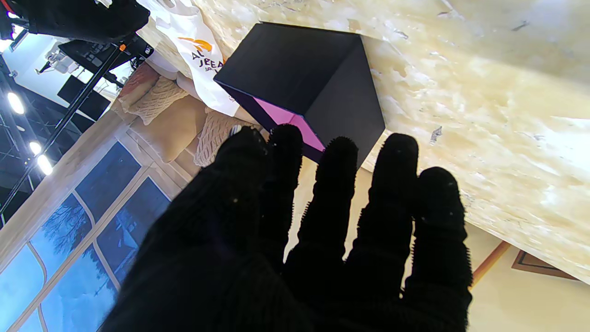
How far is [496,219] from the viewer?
0.314m

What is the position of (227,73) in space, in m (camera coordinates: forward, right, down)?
(0.242, -0.062, -0.093)

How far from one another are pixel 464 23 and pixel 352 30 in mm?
77

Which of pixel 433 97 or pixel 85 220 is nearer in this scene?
pixel 433 97

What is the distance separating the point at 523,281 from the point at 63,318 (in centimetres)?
102.2

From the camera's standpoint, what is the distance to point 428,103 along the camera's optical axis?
20.5 centimetres

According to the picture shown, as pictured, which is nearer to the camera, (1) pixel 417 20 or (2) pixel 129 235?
(1) pixel 417 20

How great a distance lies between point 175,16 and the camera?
36.9 centimetres

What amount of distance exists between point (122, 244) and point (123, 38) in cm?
57.1

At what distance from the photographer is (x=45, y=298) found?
0.729 m

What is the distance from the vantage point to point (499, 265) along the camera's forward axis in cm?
37.7

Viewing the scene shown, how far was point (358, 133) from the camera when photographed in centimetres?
24.6

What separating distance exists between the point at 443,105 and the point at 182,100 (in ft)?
2.693

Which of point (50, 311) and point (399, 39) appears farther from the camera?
point (50, 311)

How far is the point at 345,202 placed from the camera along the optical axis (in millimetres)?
124

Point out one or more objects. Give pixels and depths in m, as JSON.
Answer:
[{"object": "gift box", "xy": [299, 78], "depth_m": 0.195}]

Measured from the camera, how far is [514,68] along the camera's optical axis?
0.135 meters

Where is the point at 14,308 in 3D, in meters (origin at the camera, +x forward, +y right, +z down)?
(0.766, -0.872, 0.433)
